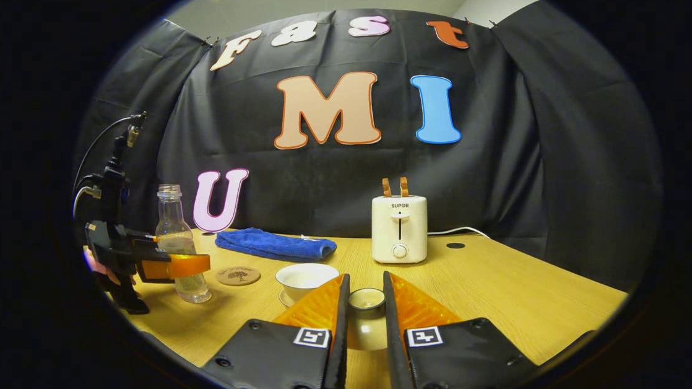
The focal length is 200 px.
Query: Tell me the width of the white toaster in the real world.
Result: About 133 mm
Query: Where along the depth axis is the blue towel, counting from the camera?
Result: About 484 mm
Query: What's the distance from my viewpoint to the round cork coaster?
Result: About 302 mm
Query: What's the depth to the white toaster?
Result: About 435 mm
